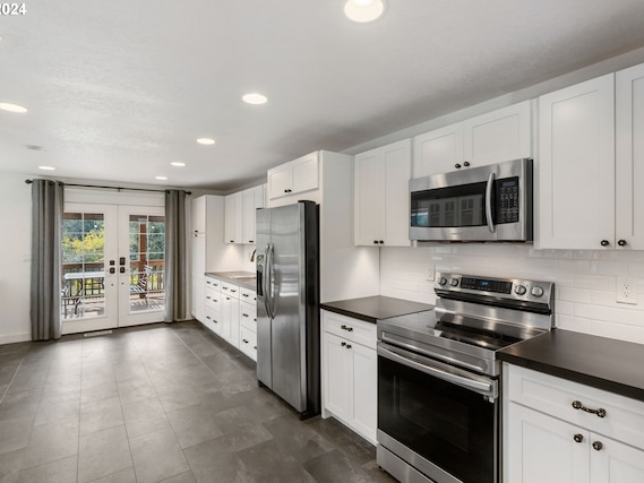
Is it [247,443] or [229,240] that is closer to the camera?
[247,443]

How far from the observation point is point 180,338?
5.34 m

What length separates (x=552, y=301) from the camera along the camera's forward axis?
6.61 ft

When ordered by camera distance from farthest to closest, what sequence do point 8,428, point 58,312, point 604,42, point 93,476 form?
point 58,312 > point 8,428 > point 93,476 > point 604,42

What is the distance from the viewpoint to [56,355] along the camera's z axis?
4.67 metres

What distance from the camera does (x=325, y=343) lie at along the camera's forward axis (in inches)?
115

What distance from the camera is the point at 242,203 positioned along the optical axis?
528cm

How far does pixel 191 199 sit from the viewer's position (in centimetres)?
652

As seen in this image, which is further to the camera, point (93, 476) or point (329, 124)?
point (329, 124)

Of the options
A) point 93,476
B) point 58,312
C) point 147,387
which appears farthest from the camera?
point 58,312

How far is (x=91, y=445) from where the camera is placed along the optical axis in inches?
104

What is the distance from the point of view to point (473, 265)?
2484mm

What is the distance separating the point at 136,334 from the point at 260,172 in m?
3.22

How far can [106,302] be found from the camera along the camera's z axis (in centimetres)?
594

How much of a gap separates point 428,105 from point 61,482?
344cm

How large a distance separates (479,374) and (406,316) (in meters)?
0.77

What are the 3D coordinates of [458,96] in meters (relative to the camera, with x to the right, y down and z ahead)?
(0.94, -0.99, 2.36)

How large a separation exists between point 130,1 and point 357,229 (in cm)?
212

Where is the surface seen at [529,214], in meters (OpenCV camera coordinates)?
(1.14, -0.15, 1.88)

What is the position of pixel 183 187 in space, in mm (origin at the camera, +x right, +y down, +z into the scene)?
(-2457, -973, 6406)

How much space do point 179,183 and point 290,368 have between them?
4.23 metres

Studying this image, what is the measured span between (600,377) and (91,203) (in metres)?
6.61
